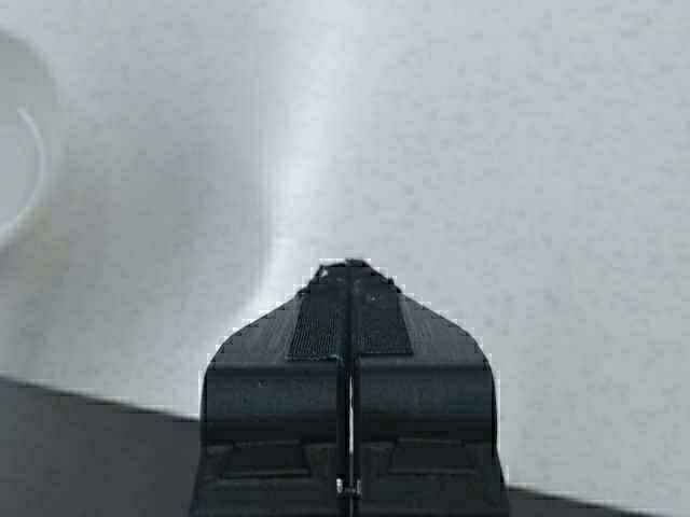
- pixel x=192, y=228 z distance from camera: 36.9 cm.
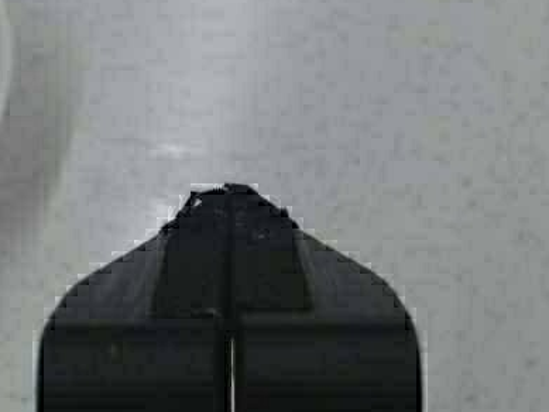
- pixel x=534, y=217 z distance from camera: 33.7 cm.
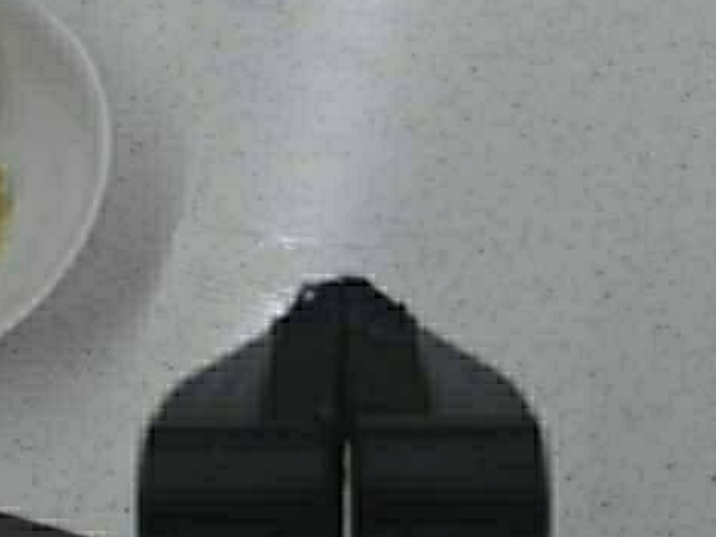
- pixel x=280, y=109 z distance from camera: 37.2 cm.
